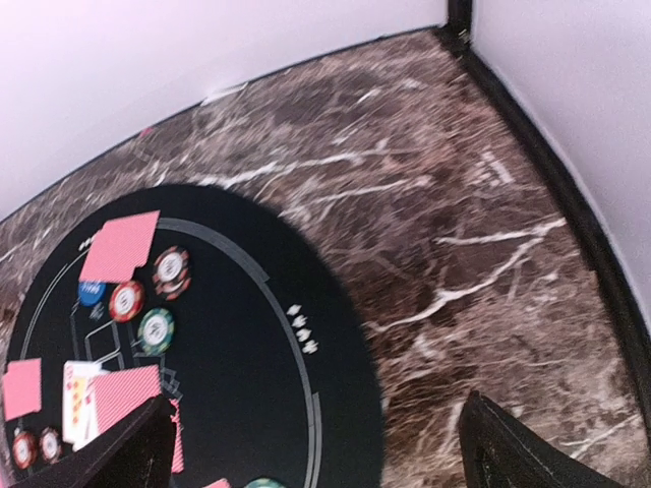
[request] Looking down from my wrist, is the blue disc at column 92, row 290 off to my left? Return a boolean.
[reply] true
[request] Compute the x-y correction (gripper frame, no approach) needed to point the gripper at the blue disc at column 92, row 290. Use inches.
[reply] 9.7 inches to the left, 3.9 inches down
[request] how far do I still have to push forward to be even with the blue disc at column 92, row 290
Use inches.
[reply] roughly 8.3 inches
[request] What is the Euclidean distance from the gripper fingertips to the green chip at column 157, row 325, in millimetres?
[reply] roughly 241 millimetres
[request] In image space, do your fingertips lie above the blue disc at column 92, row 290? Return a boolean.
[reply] false
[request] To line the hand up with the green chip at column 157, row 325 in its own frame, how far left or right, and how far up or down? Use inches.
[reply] 5.7 inches to the left, 4.0 inches down
